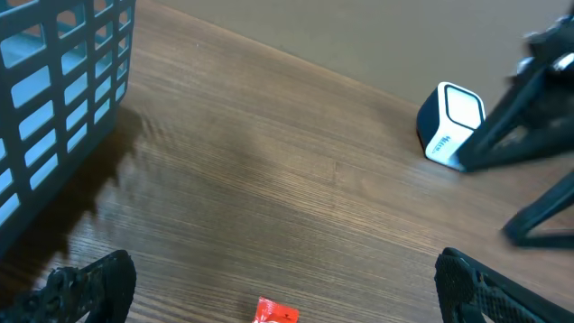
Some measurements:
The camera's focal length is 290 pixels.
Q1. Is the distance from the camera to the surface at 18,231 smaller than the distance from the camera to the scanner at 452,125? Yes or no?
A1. Yes

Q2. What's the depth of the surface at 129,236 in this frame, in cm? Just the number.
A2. 23.0

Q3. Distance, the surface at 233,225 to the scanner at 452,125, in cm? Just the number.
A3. 36.3

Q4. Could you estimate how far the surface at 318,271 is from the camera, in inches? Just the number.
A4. 10.3

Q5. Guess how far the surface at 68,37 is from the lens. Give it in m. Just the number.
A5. 0.161

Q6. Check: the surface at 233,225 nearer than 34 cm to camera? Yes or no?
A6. Yes

